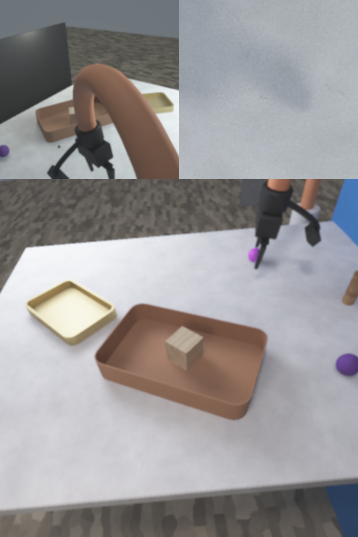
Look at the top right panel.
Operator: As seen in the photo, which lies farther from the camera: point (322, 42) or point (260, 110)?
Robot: Point (260, 110) is farther.
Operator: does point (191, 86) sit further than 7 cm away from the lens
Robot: Yes.
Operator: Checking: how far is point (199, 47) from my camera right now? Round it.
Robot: Around 14 cm.
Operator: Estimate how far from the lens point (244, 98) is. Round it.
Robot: The camera is 15 cm from point (244, 98).
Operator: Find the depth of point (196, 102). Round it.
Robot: Somewhere near 16 cm.
